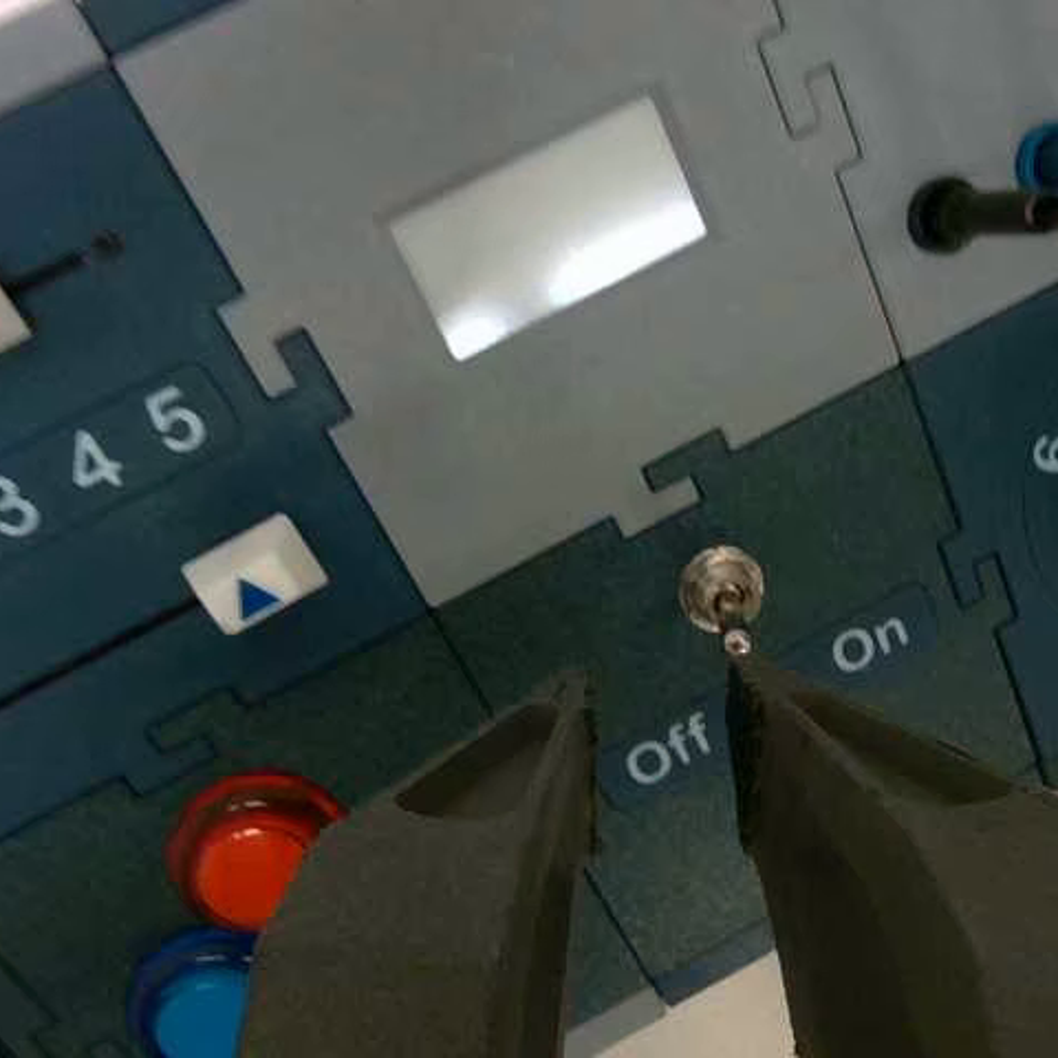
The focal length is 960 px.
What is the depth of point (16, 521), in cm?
15.5
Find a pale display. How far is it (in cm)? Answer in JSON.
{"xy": [545, 219], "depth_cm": 15.9}
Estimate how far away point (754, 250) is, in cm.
16.8
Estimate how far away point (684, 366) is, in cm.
17.1
